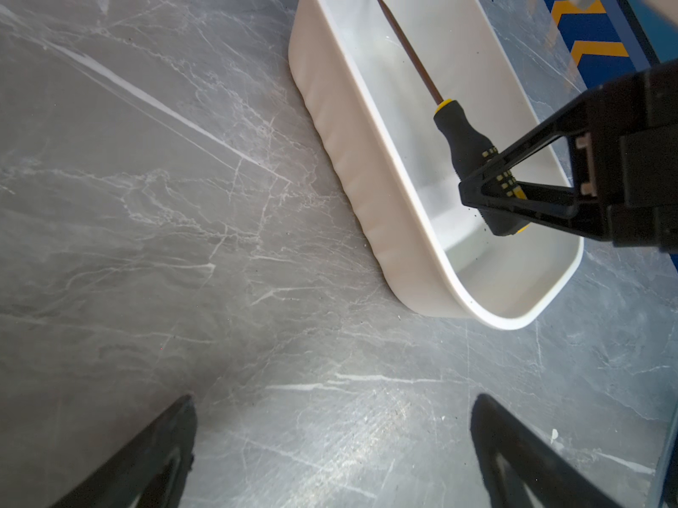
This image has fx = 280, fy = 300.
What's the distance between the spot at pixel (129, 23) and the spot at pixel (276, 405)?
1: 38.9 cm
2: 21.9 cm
2: 21.9 cm
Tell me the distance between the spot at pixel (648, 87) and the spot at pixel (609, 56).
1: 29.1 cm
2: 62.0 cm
2: 62.0 cm
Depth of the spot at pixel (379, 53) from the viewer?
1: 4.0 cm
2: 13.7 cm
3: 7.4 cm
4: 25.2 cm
4: 25.2 cm
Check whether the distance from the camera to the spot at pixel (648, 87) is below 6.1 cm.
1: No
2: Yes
1: No
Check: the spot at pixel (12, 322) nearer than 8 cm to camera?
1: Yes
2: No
2: No
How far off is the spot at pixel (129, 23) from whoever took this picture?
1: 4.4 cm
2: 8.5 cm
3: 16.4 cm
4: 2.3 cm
3: 16.4 cm
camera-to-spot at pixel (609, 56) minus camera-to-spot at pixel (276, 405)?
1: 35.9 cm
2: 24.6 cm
1: 35.9 cm
